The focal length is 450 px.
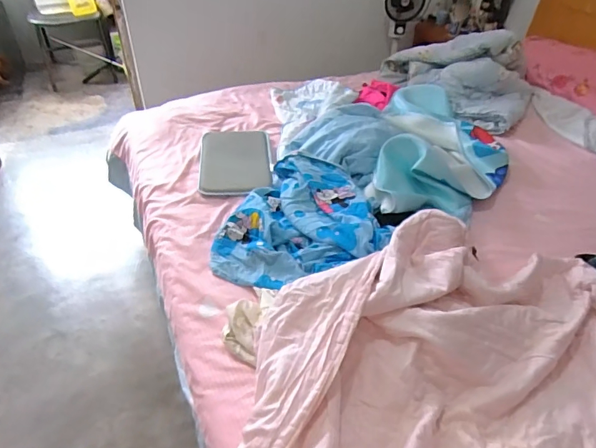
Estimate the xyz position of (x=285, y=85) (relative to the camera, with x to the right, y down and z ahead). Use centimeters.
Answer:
(-5.7, -61.9, 202.3)

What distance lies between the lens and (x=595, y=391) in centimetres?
91.2

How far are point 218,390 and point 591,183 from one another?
134.3cm

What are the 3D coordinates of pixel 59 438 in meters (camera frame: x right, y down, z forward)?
(-0.729, 0.655, 1.380)

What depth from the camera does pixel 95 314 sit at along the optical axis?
1724 mm

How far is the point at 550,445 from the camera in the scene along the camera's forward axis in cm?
81.7

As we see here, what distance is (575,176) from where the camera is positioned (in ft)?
4.994

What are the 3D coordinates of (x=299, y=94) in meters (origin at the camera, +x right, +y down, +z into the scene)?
(0.007, -0.576, 2.010)

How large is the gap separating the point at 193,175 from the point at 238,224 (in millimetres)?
369

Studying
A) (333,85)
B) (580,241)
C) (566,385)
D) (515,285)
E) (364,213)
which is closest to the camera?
(566,385)

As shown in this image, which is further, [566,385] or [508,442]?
[566,385]

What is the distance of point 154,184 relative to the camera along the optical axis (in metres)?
1.502

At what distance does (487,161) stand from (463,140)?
4.48 inches

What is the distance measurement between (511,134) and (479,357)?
117.8cm

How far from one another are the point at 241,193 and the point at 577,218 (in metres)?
1.066

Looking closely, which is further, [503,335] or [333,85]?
[333,85]

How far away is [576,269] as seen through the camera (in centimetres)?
113.4

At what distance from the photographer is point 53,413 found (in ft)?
4.743

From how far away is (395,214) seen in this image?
124.7 cm

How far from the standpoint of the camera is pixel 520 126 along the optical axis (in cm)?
185.2

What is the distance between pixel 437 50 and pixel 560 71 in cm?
55.9

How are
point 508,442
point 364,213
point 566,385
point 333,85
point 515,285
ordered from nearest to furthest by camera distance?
point 508,442
point 566,385
point 515,285
point 364,213
point 333,85

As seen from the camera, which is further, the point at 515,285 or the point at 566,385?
the point at 515,285
